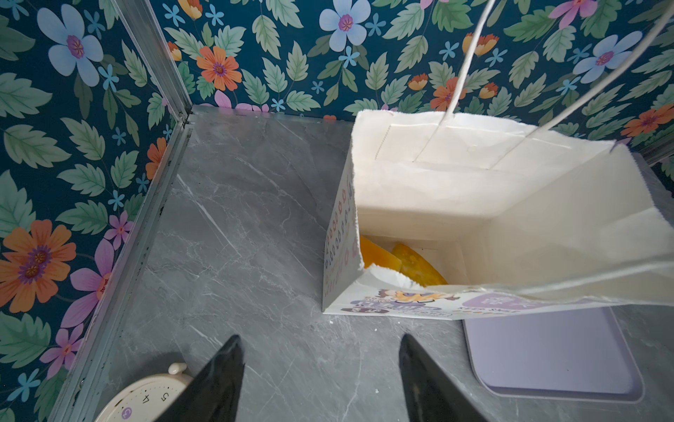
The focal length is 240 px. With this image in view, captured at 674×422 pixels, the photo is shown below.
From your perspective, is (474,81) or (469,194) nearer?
(469,194)

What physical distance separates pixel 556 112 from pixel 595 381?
1.661 feet

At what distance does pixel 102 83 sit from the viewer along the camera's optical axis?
0.367m

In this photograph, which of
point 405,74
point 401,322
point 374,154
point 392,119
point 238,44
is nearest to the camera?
point 392,119

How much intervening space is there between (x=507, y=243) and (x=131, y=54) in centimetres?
64.7

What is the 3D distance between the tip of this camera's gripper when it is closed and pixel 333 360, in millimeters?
287

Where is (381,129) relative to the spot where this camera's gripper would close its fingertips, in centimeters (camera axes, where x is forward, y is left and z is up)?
(9.1, -4.6, 11.3)

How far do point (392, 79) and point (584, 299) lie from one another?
0.456 metres

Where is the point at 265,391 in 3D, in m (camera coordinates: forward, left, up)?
(0.316, 0.077, -0.224)

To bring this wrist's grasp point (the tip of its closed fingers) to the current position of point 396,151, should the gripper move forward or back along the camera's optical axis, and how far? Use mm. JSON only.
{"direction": "forward", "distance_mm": 116}

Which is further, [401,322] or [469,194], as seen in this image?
[401,322]

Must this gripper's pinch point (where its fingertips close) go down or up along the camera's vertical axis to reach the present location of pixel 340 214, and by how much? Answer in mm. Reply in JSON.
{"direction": "up", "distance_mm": 50}

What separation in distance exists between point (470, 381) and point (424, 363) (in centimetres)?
37.5

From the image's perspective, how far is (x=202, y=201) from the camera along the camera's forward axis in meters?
0.429

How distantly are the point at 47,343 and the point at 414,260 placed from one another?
51.5 centimetres

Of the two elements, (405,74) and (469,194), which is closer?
(469,194)

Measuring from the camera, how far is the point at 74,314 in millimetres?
346

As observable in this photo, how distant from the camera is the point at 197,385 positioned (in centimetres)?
6.9

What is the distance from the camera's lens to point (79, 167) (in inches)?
13.41

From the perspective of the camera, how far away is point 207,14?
0.407m

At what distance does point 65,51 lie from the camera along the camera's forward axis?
0.310 m

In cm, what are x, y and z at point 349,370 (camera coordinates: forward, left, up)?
(33.6, -3.8, -20.9)

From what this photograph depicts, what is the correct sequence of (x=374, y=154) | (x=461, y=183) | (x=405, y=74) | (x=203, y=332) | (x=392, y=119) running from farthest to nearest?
1. (x=405, y=74)
2. (x=203, y=332)
3. (x=461, y=183)
4. (x=374, y=154)
5. (x=392, y=119)

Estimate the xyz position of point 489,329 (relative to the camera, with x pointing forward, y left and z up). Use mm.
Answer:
(375, -267, -173)

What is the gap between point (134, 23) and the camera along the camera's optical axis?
1.308 ft

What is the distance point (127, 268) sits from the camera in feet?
1.304

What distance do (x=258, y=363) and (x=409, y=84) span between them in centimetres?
55.5
